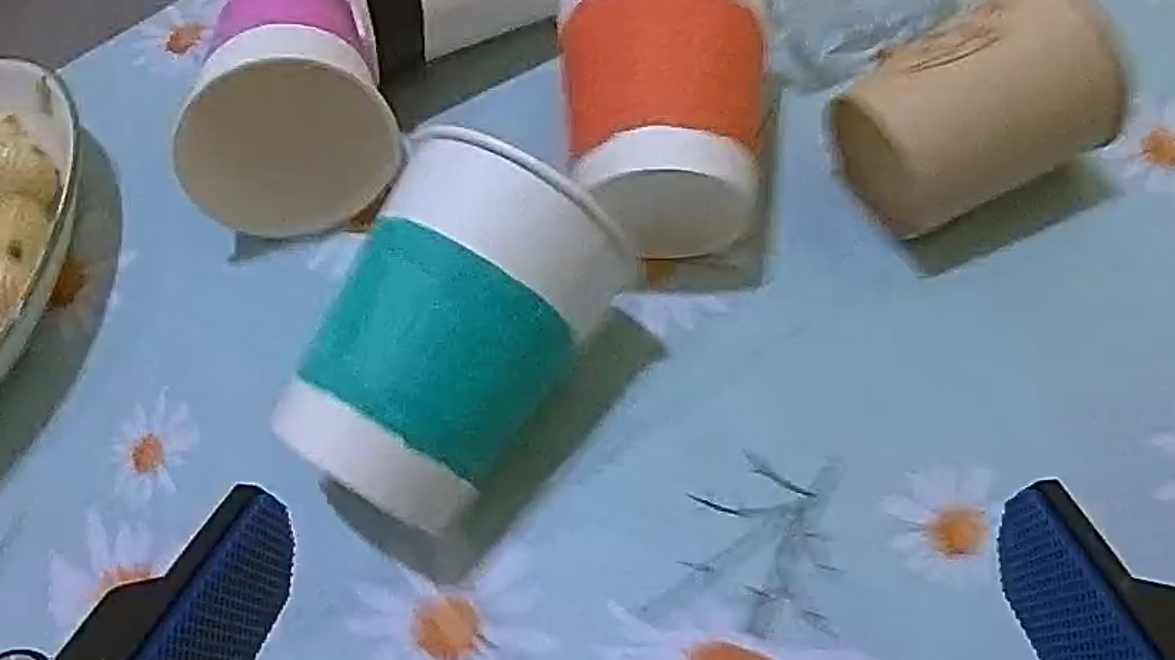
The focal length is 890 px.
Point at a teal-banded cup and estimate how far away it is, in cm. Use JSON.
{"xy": [456, 345], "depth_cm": 20.7}
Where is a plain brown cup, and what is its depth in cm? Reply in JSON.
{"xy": [985, 123], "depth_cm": 25.1}
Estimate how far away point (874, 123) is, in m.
0.255
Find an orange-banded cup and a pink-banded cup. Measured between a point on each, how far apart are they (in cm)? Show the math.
Orange-banded cup: at (666, 87), depth: about 25.2 cm
Pink-banded cup: at (285, 123), depth: about 26.1 cm
Offset across the image: about 12.0 cm
Depth offset = 26.1 - 25.2 = 0.9 cm
Distance = sqrt(offset across the image^2 + depth offset^2) = sqrt(12.0^2 + 0.9^2) = 12.0 cm
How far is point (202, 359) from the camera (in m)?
0.269
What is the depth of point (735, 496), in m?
0.241
